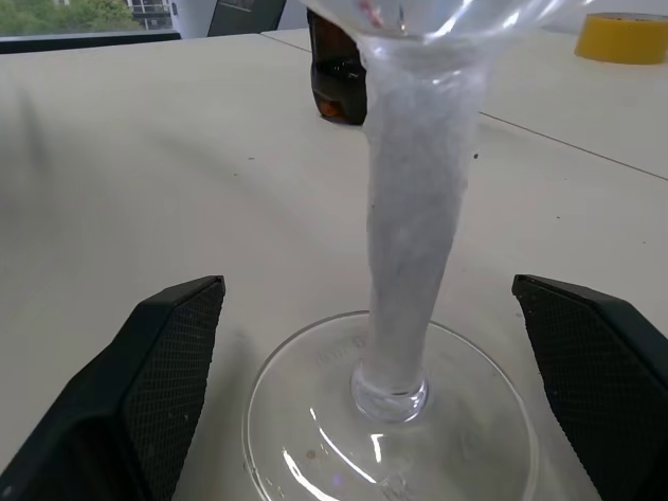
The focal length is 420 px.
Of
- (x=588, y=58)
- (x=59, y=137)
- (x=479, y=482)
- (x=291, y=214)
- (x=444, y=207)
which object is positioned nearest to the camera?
(x=444, y=207)

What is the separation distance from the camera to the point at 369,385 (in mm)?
102

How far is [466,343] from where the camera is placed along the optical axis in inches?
4.51

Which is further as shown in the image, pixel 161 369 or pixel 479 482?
pixel 479 482

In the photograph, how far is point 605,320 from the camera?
0.070m

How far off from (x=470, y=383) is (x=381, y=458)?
0.030 m

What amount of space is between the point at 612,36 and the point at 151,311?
523 mm

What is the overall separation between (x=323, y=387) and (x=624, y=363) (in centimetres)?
6.6

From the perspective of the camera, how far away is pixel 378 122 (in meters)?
0.062

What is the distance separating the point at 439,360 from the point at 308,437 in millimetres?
40

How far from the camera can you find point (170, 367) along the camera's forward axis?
69 millimetres

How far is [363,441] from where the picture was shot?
9.6cm

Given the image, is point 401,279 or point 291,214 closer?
point 401,279

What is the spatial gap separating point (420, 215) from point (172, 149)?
211 millimetres

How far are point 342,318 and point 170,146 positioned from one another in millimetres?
176

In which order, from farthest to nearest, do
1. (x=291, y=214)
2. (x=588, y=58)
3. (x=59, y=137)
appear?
(x=588, y=58)
(x=59, y=137)
(x=291, y=214)

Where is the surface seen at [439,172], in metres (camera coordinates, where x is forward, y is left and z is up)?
(0.062, -0.016, 0.012)

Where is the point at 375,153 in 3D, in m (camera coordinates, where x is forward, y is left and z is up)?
(0.064, -0.006, 0.015)

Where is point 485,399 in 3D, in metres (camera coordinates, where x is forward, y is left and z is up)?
(0.103, -0.037, -0.037)

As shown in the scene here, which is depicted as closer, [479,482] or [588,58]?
[479,482]

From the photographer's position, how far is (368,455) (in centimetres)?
9.4

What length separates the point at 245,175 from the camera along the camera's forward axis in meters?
0.211

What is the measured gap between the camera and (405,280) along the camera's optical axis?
74 mm
